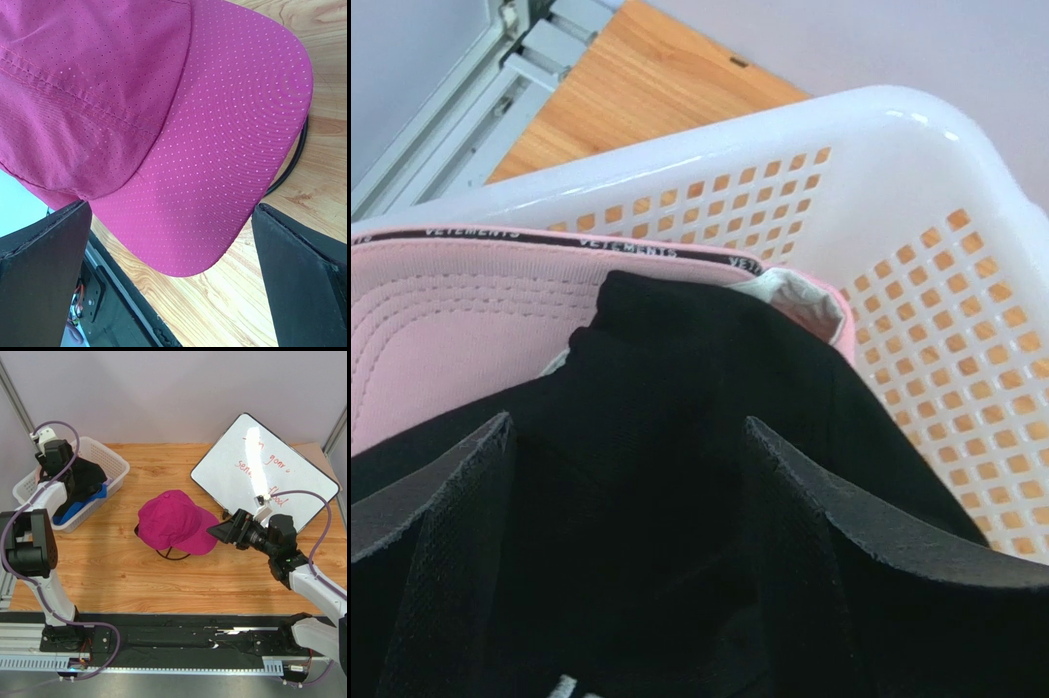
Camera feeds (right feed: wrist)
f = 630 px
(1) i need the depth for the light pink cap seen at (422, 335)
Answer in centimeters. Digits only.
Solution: 17.5
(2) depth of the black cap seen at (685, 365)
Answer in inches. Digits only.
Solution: 6.0
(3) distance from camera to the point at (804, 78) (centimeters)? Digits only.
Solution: 35.8
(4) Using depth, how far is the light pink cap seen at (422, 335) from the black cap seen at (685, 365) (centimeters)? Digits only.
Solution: 8.1
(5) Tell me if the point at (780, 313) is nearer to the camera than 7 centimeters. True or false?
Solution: False
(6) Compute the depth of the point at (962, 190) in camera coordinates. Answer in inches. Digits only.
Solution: 9.4
